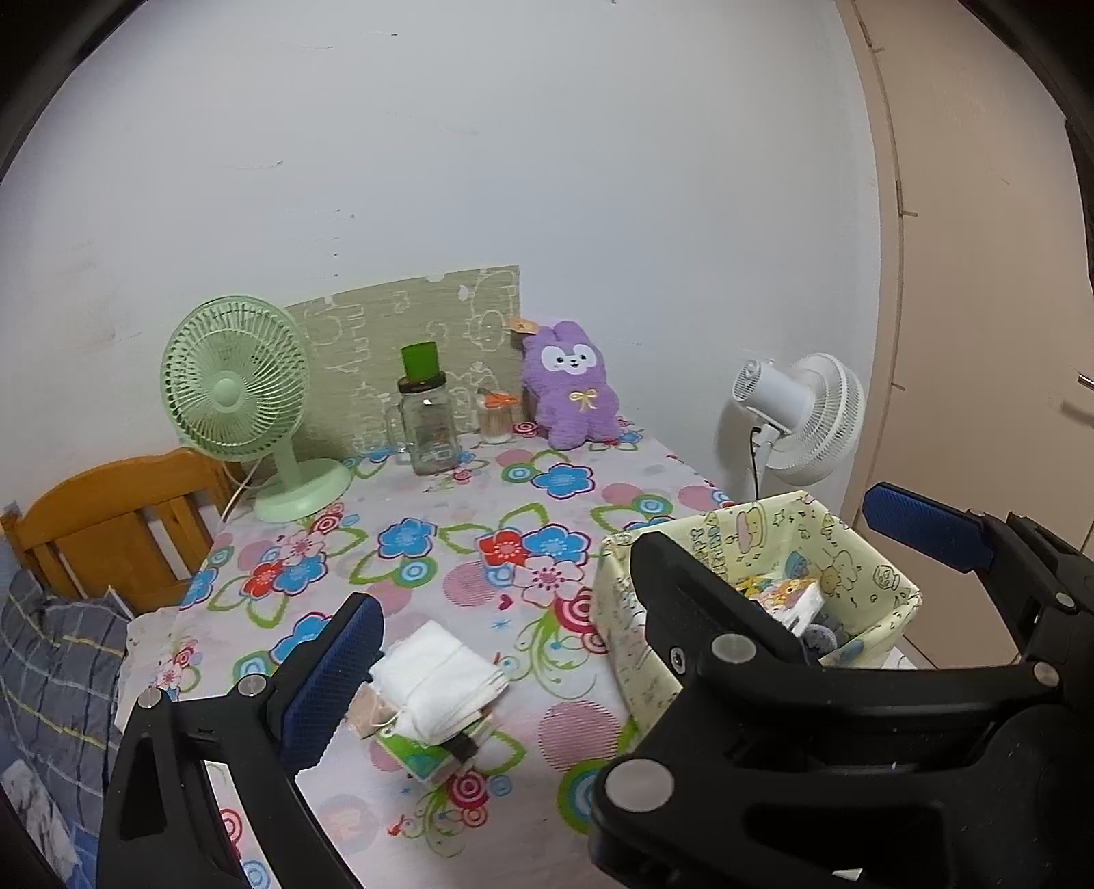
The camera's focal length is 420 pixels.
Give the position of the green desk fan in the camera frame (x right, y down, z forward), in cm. [-36.7, -12.2, 37.3]
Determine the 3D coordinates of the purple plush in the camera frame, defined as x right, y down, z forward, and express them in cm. [2.1, -17.5, 64.5]
